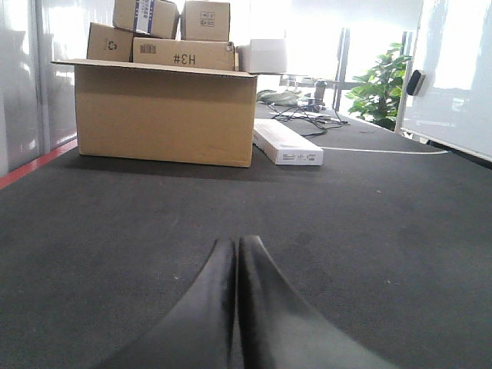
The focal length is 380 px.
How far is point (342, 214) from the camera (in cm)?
71.8
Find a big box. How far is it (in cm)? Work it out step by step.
Pixel: (165, 115)
Edge pixels: (76, 106), (253, 120)
Size in pixels = sqrt((253 - 76)^2 + (120 - 106)^2) = 178 px
Physical size: about 43.6 cm
Distance = focal length * physical size / size in pixels = 380 * 43.6 / 178 = 93.1 cm
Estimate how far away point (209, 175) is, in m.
0.907
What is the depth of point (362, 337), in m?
0.390
